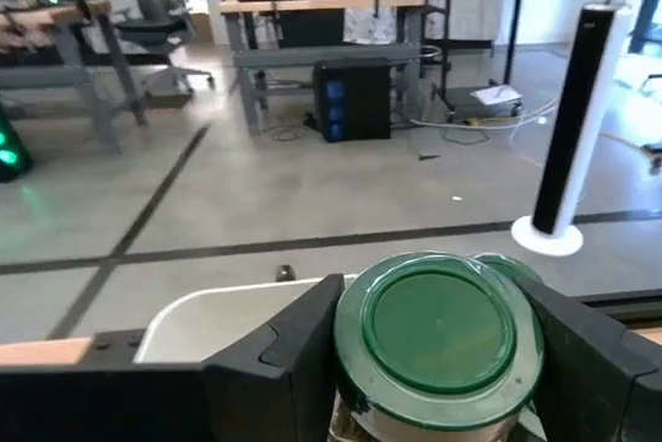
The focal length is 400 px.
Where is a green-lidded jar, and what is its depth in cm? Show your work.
Position in the image: (439, 341)
Edges: (336, 346), (542, 346)
Apparent size = 542 − 336 = 206 px
Actual size ≈ 4.2 cm
Depth = focal length × actual size / apparent size = 400 × 4.2 / 206 = 8.2 cm
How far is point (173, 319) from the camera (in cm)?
21.1
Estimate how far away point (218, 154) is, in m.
2.552
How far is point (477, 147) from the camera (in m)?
2.568
